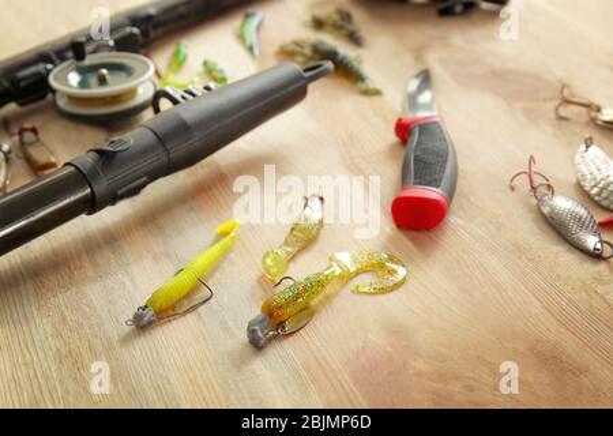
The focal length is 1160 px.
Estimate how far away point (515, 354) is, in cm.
59.6
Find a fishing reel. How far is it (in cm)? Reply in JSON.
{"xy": [102, 85], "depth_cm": 74.2}
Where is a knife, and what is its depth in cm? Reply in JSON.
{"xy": [424, 161], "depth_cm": 68.0}
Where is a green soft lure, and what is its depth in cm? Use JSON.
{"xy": [251, 32], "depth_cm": 84.2}
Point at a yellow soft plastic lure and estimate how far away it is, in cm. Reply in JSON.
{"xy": [315, 285], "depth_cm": 62.0}
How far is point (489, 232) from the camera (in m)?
0.662
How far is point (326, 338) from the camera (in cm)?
60.4
